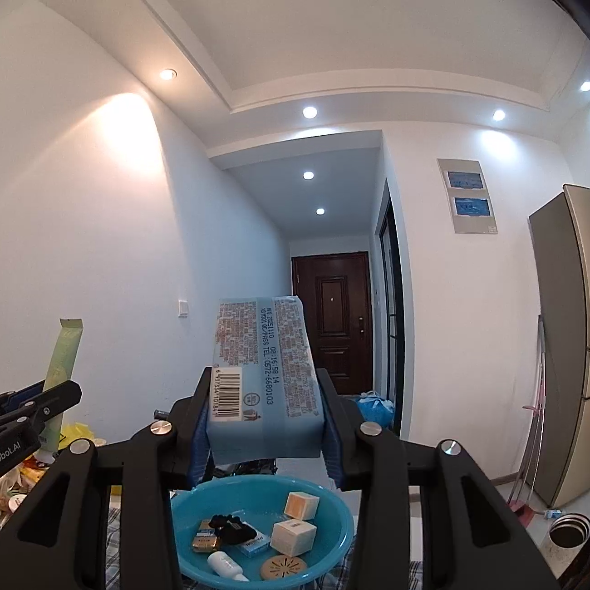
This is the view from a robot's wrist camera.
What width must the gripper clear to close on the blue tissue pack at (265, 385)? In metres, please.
About 0.038 metres.
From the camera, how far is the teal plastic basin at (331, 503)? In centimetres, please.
About 42.6 centimetres.
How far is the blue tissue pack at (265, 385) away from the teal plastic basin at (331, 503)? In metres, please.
About 0.506 metres.
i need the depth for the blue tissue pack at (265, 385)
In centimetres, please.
About 9.5 centimetres.
